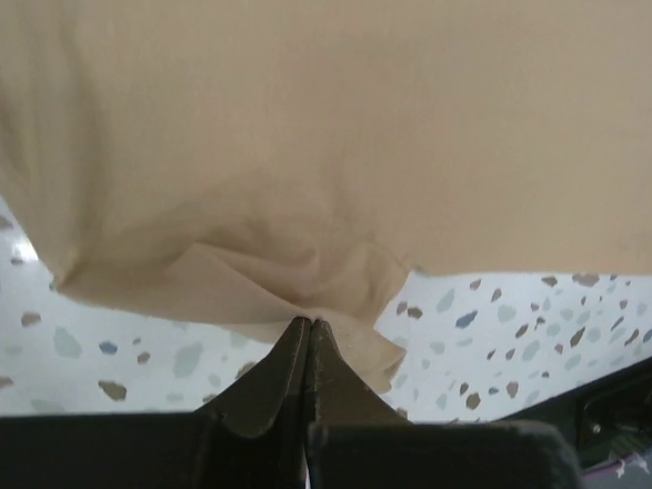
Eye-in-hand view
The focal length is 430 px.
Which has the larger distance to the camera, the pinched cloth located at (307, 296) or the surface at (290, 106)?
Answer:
the pinched cloth located at (307, 296)
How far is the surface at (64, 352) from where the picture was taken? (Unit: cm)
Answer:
roughly 24.6 centimeters
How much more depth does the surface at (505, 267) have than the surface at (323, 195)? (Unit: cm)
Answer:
roughly 6.6 centimeters
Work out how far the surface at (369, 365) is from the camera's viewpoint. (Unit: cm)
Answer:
roughly 31.3 centimeters
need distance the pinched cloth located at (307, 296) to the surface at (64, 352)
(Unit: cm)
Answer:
roughly 14.2 centimeters
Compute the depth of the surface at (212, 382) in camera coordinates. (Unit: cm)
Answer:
roughly 28.3 centimeters
